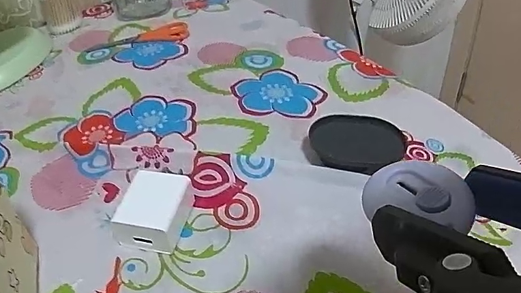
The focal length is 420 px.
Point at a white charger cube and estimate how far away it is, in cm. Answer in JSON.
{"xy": [152, 212], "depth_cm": 24.8}
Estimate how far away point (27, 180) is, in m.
0.31
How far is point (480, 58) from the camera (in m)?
1.08
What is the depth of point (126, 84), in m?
0.40
